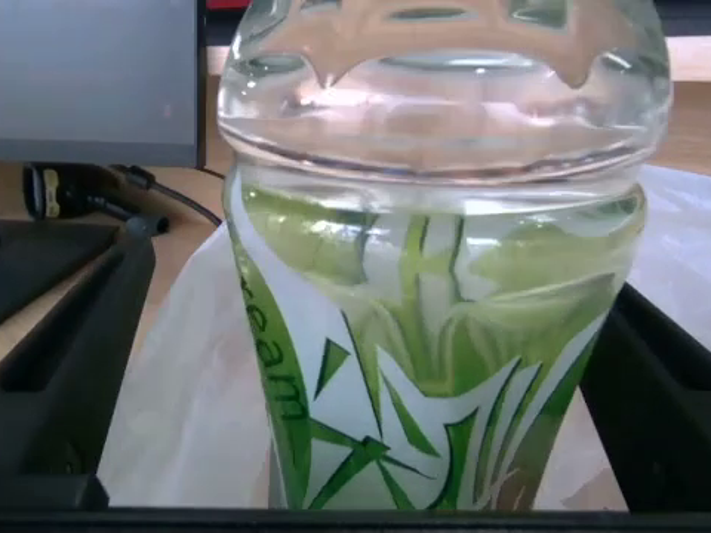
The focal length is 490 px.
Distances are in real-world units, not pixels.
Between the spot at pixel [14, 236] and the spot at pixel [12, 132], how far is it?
Roughly 19.2 centimeters.
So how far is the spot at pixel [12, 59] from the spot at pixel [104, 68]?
Roughly 7.0 centimeters.
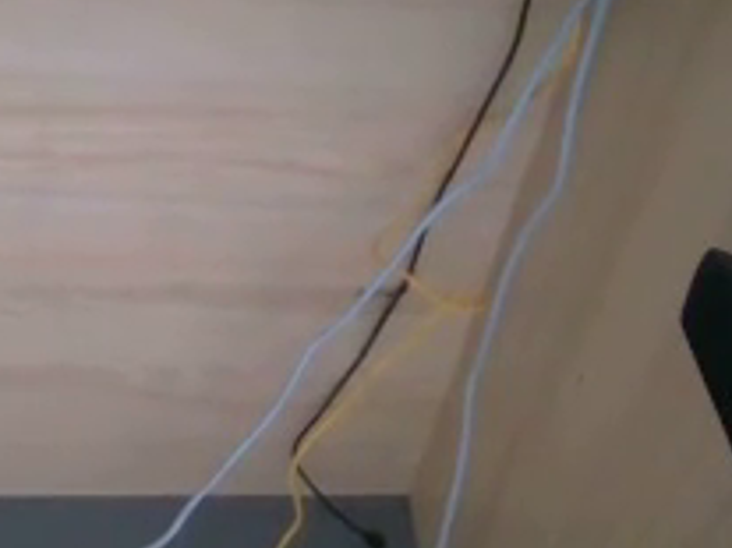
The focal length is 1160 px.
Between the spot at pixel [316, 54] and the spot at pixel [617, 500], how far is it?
Roughly 42.0 centimeters.
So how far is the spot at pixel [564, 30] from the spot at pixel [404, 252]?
Roughly 26.9 centimeters.
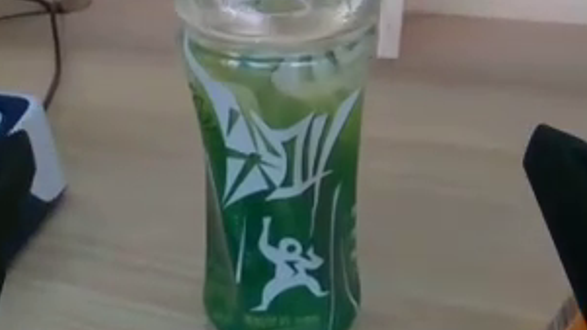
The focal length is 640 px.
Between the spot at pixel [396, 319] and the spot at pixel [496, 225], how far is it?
Roughly 9.8 centimeters.
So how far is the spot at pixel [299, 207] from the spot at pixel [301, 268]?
Roughly 3.1 centimeters.
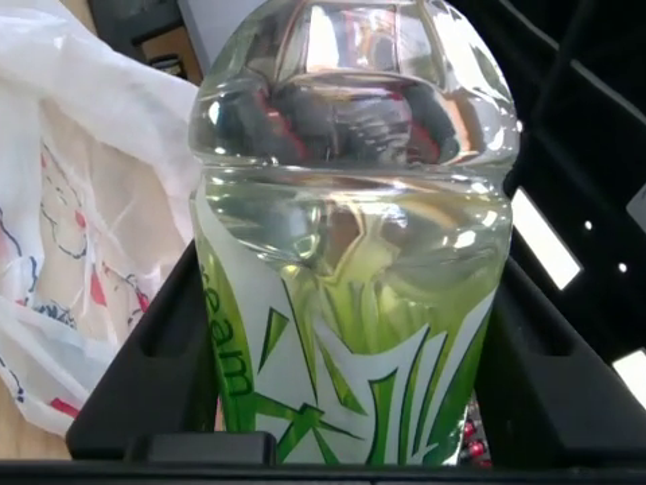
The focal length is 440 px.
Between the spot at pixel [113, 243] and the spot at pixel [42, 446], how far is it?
Roughly 20.8 centimeters.
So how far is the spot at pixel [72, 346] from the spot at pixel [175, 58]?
Roughly 71.9 centimeters.
